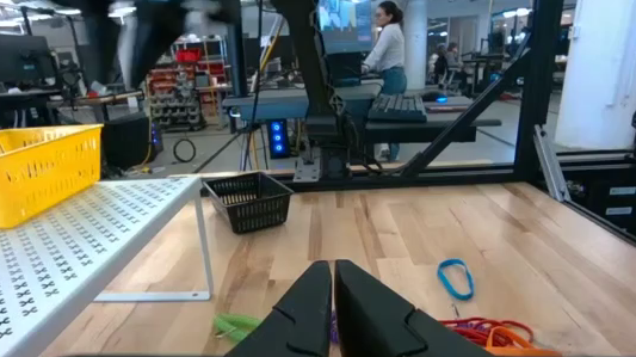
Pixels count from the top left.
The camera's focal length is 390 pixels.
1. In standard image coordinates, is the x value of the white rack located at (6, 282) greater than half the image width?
No
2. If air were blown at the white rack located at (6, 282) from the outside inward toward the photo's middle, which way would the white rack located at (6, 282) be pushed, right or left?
Right
